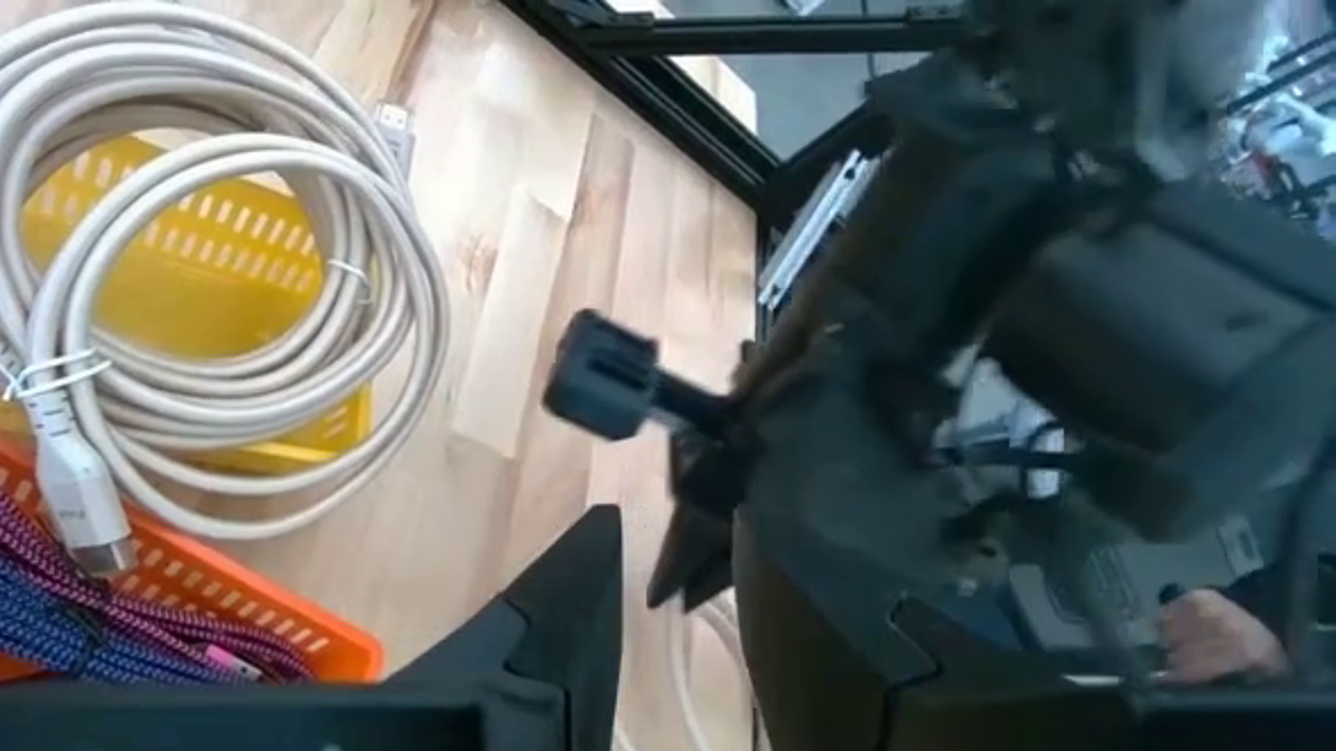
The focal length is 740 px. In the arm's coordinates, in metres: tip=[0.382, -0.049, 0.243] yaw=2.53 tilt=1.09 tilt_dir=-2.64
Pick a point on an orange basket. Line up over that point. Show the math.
Orange basket: at (184, 577)
Spot straight below the gripper: (218, 747)
Gap right in the picture ≈ -0.036 m
Gap up in the picture ≈ 0.043 m
Picture right, in the arm's axes = (cos(yaw), sin(yaw)) = (cos(2.53), sin(2.53)) = (-0.819, 0.574)
Picture up, in the arm's axes = (-sin(yaw), cos(yaw)) = (-0.574, -0.819)
Move = gap right * picture right + gap up * picture up = -0.036 * (-0.819, 0.574) + 0.043 * (-0.574, -0.819) = (0.005, -0.056) m
Goal = tip + move = (0.382, -0.049) + (0.005, -0.056) = (0.387, -0.105) m
Length of the move = sqrt(0.005^2 + (-0.056)^2) = 0.056 m
Lined up before the move (within 0.02 m)? 0.056 >= 0.02, so no
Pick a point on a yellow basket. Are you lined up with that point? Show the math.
Yellow basket: at (214, 284)
Spot straight below the gripper: (218, 747)
Gap right in the picture ≈ -0.058 m
Gap up in the picture ≈ 0.180 m
Picture right, in the arm's axes = (cos(yaw), sin(yaw)) = (cos(2.53), sin(2.53)) = (-0.819, 0.574)
Picture up, in the arm's axes = (-sin(yaw), cos(yaw)) = (-0.574, -0.819)
Move = gap right * picture right + gap up * picture up = -0.058 * (-0.819, 0.574) + 0.180 * (-0.574, -0.819) = (-0.056, -0.181) m
Goal = tip + move = (0.382, -0.049) + (-0.056, -0.181) = (0.326, -0.230) m
Length of the move = sqrt((-0.056)^2 + (-0.181)^2) = 0.189 m
Lined up (within 0.02 m)? 0.189 >= 0.02, so no
